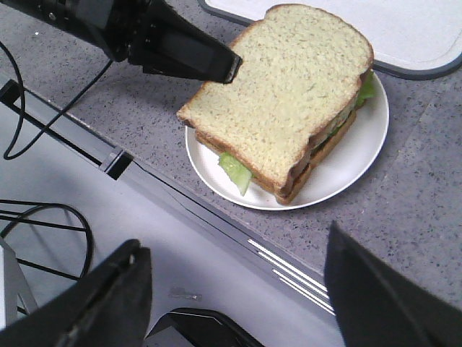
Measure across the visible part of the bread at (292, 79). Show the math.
Real size ≈ 13.8 cm
Edges: (234, 156), (340, 19)
Size in the image = √((340 − 234)² + (156 − 19)²) = 173 px
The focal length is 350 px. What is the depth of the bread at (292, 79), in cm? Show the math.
Distance = focal length × real size ÷ size in the image = 350 × 13.8 ÷ 173 = 27.9 cm
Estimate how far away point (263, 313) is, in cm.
113.1
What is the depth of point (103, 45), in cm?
26.3
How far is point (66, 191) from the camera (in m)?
1.564
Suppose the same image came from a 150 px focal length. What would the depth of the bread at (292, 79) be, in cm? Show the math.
Distance = focal length × real size ÷ size in the image = 150 × 13.8 ÷ 173 = 12.0 cm
